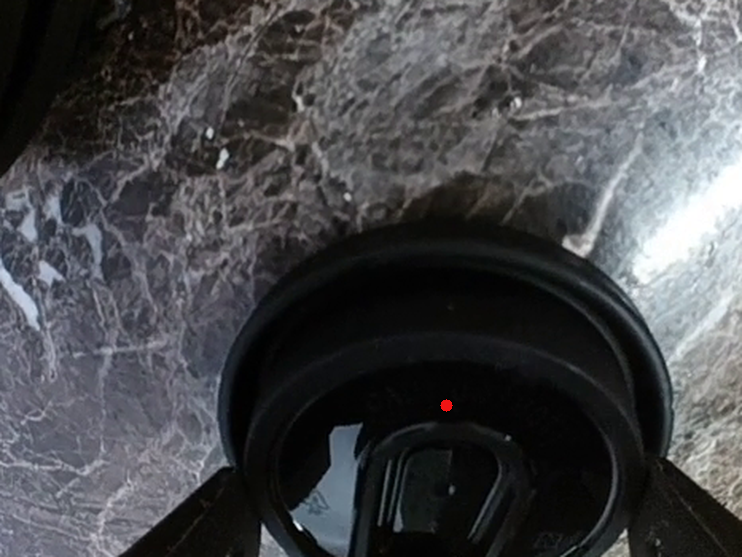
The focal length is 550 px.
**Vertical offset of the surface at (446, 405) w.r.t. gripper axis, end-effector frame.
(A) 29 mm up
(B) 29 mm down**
A

